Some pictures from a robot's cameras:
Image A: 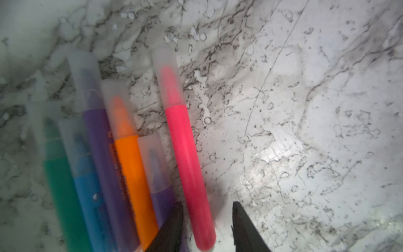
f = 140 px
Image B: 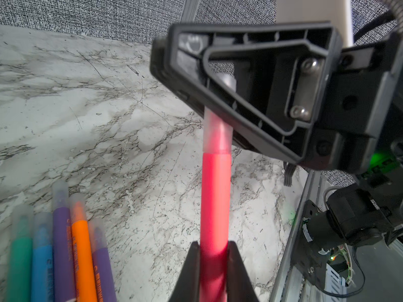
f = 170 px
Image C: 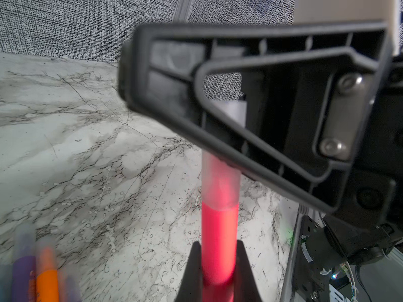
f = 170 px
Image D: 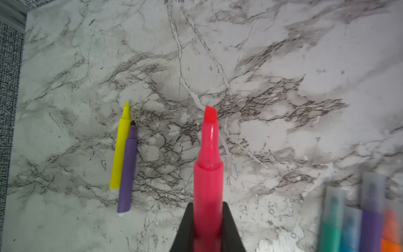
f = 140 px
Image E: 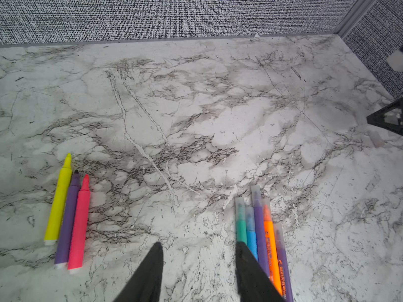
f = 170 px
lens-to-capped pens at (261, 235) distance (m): 0.266
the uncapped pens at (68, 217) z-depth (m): 0.224
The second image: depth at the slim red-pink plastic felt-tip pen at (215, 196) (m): 0.083
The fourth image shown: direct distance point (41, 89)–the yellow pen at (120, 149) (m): 0.228
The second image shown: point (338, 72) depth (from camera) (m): 0.086
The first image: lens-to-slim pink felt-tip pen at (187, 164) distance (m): 0.094
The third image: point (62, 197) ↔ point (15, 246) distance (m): 0.063
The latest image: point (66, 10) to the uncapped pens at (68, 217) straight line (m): 0.403
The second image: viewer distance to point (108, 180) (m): 0.262
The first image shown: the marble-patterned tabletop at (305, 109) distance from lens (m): 0.106
